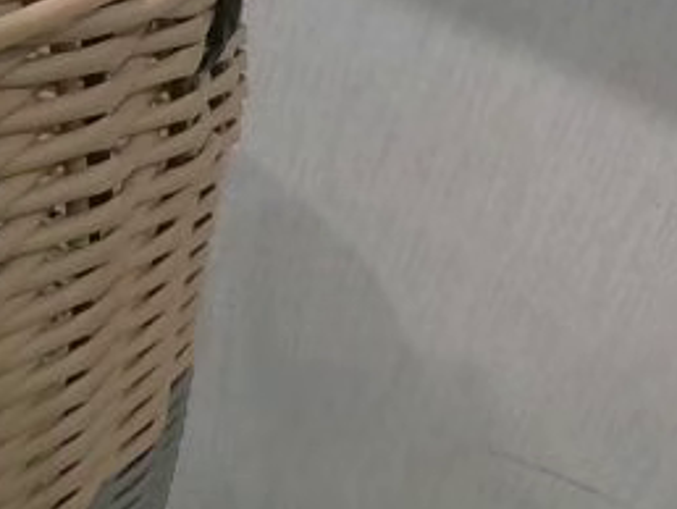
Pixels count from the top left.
Pixel (633, 324) has a depth from the camera of 560mm.
Taking depth into account, pixel (90, 32) and pixel (636, 494) are 494mm apart.
Out of pixel (90, 32) and pixel (240, 407), the one further from the camera is pixel (240, 407).
Pixel (570, 394) is at a depth of 590mm.
Looking through the camera, pixel (636, 494) is about 598mm away.
The distance from the camera to pixel (455, 491) is 643mm.
